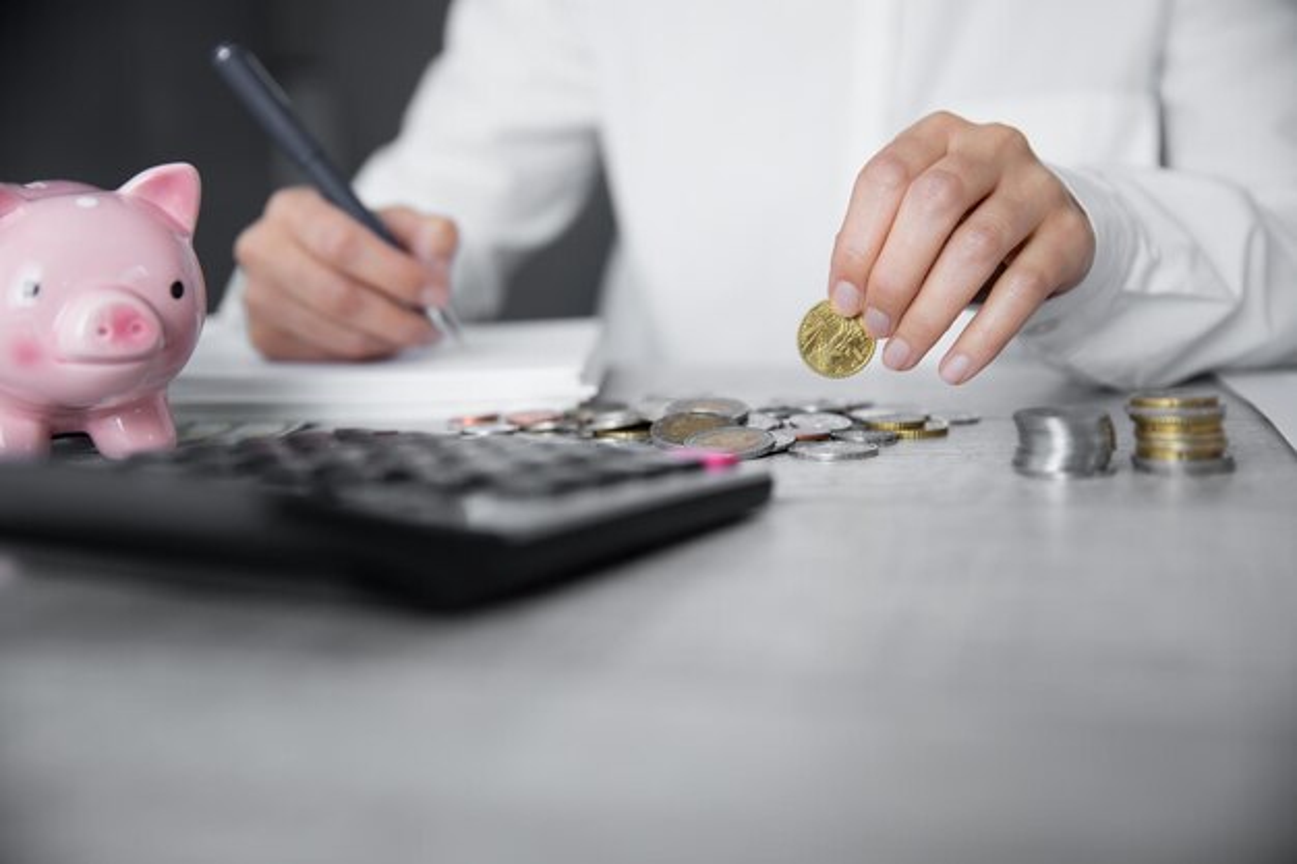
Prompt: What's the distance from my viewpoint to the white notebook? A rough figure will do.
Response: 653 mm

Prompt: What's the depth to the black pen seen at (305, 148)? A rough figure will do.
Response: 691 mm

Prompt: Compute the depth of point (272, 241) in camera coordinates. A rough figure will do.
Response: 739 mm

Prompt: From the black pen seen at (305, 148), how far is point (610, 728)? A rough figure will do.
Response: 376 mm

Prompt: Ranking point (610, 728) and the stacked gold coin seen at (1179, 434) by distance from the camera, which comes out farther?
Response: the stacked gold coin seen at (1179, 434)

